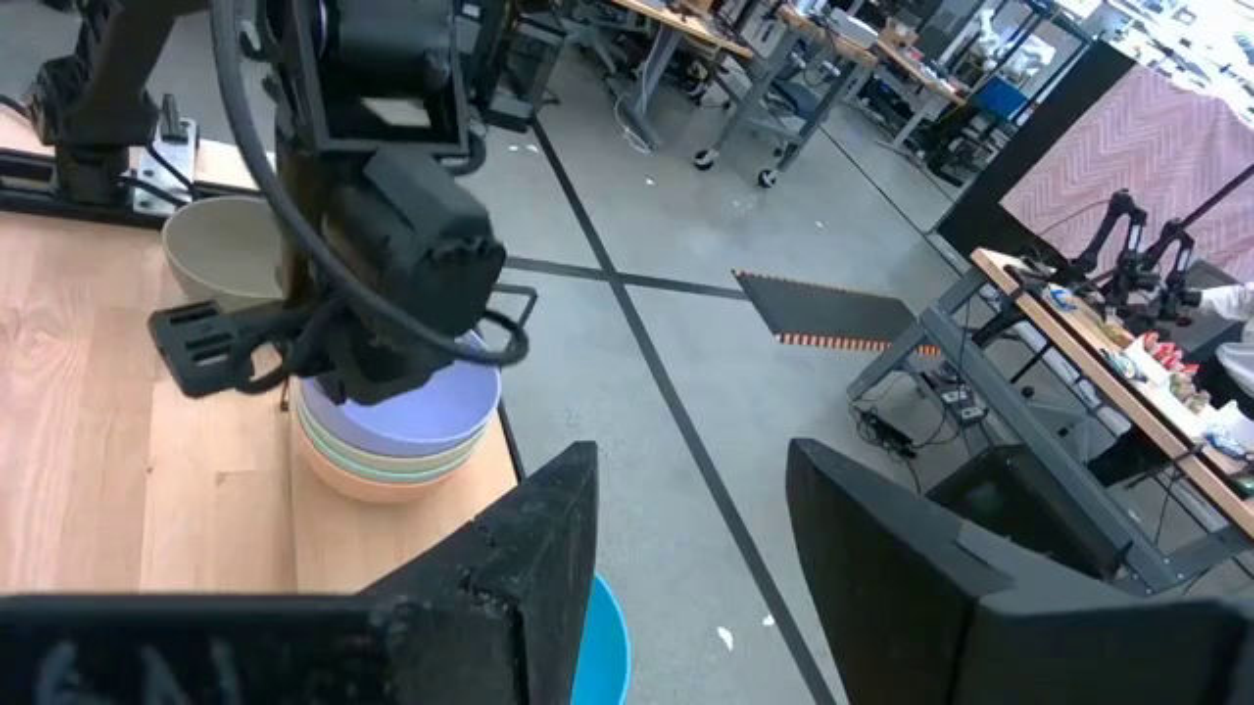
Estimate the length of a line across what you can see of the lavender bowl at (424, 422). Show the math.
Real size ~ 12.6 cm
Edges: (320, 423), (497, 402)
Apparent size = sqrt((497 - 320)**2 + (423 - 402)**2) = 178 px
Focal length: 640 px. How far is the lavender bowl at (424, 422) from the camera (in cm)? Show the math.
Distance = focal length * real size / apparent size = 640 * 12.6 / 178 = 45.3 cm
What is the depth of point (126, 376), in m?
0.554
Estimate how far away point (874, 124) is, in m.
6.884
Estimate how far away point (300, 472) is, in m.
0.525
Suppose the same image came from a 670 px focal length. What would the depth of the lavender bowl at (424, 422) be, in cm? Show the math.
Distance = focal length * real size / apparent size = 670 * 12.6 / 178 = 47.4 cm
